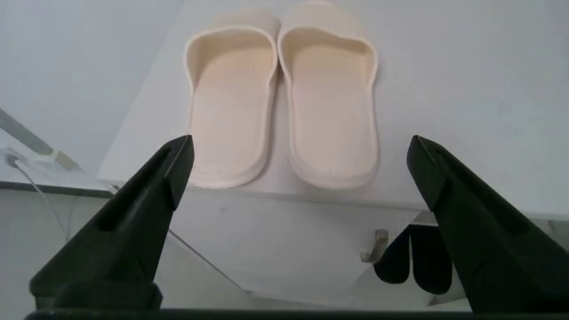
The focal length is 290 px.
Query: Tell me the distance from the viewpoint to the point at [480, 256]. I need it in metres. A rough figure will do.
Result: approx. 0.08m
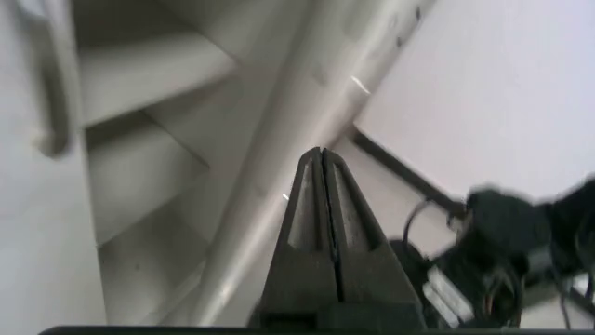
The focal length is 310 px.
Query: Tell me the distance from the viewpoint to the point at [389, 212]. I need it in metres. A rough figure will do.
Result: approx. 1.07m
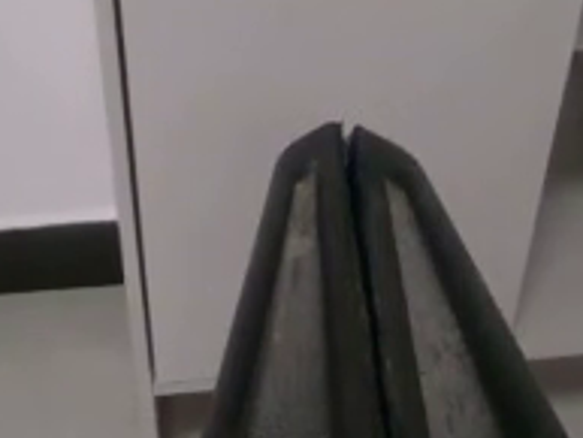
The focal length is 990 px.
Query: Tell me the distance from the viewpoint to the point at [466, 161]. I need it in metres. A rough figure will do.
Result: approx. 0.55m
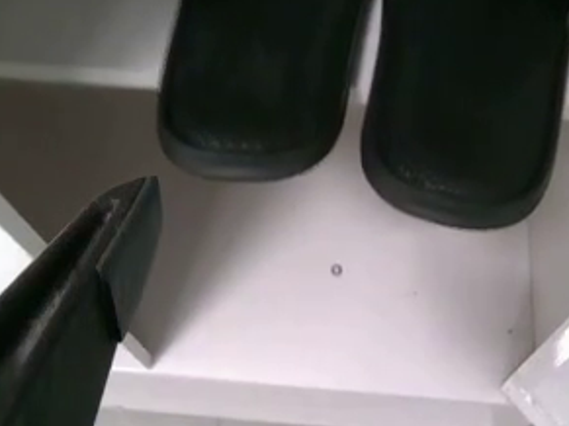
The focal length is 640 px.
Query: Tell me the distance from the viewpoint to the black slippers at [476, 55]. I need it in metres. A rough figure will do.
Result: approx. 0.23m
